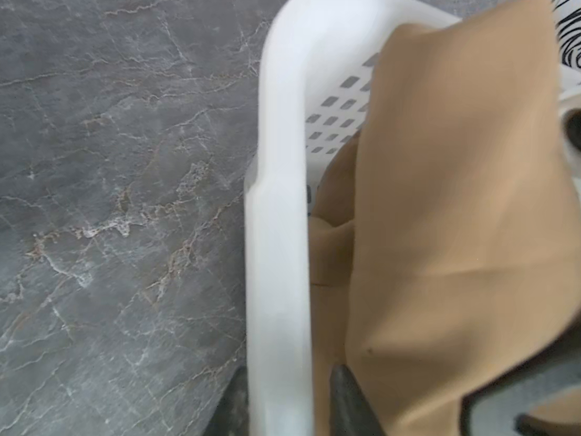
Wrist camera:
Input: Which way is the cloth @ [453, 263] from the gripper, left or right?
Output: Right.
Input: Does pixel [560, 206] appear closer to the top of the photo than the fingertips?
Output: Yes.
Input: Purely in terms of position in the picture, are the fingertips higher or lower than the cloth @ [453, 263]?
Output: Lower.
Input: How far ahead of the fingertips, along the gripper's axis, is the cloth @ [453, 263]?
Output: 0.7 centimetres.
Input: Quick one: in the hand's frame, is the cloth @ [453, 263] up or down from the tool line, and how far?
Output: Up by 3.0 centimetres.
